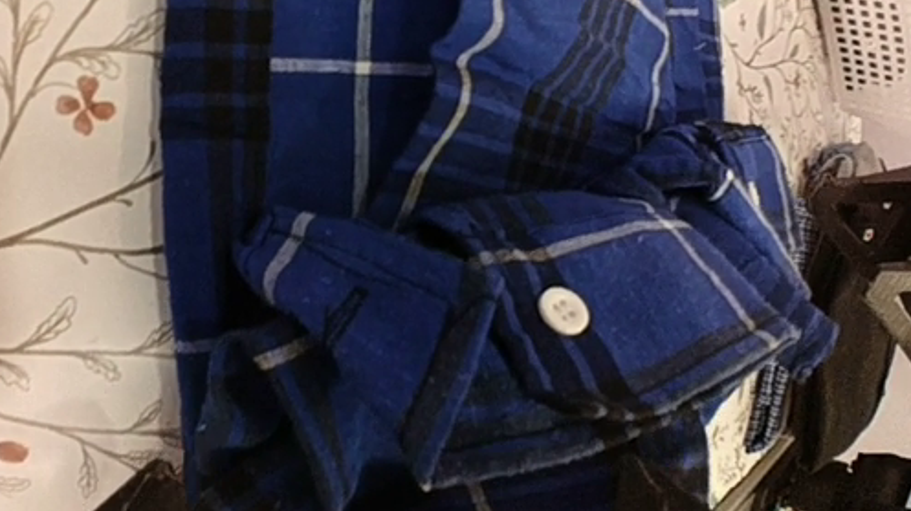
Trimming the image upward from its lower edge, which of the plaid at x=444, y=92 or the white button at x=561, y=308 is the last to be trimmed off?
the plaid
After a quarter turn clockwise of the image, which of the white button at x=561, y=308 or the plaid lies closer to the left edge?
the white button
